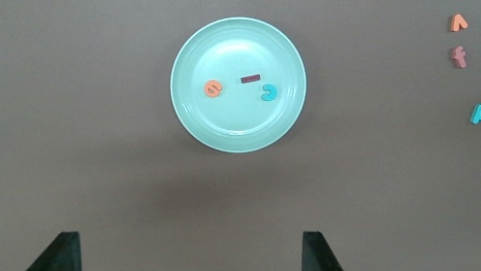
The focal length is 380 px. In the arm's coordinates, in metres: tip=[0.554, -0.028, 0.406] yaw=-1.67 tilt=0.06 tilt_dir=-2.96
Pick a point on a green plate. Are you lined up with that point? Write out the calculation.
Green plate: pixel (238, 113)
Going straight down, the gripper lands at: (205, 100)
Error right in the picture: about 0.049 m
Error up in the picture: about -0.019 m
Picture right, in the arm's axes = (cos(yaw), sin(yaw)) = (cos(-1.67), sin(-1.67)) = (-0.099, -0.995)
Picture up, in the arm's axes = (-sin(yaw), cos(yaw)) = (0.995, -0.099)
Move = error right * picture right + error up * picture up = 0.049 * (-0.099, -0.995) + (-0.019) * (0.995, -0.099) = (-0.024, -0.047) m
Target = tip + move = (0.554, -0.028) + (-0.024, -0.047) = (0.530, -0.075) m
Distance to move = sqrt((-0.024)^2 + (-0.047)^2) = 0.053 m
Lined up (within 0.02 m)? 0.053 >= 0.02, so no
